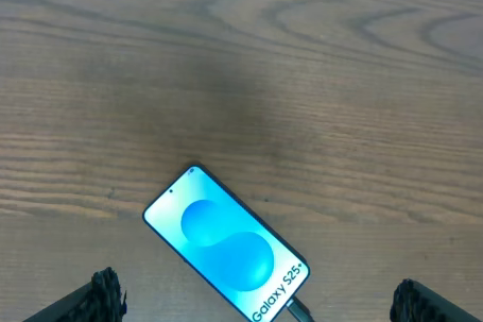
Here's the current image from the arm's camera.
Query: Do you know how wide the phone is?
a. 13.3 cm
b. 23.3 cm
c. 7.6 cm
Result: c.
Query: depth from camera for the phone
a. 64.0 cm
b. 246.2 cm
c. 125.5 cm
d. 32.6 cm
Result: d.
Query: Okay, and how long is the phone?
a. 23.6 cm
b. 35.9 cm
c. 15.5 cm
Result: c.
